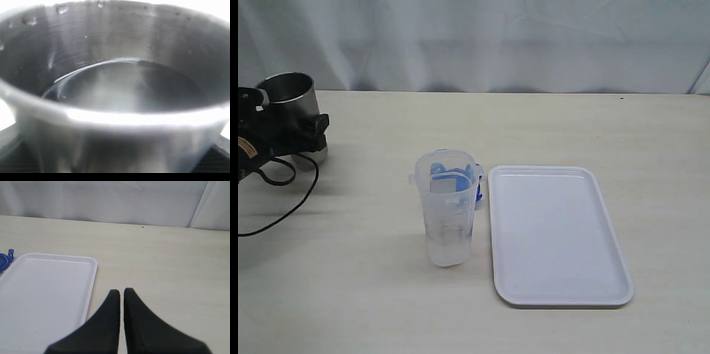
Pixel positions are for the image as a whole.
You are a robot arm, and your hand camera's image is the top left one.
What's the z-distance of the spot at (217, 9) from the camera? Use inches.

The depth is 14.1 in.

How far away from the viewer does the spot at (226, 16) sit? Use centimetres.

Approximately 37.2 cm.

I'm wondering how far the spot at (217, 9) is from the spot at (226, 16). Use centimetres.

approx 3.4 cm

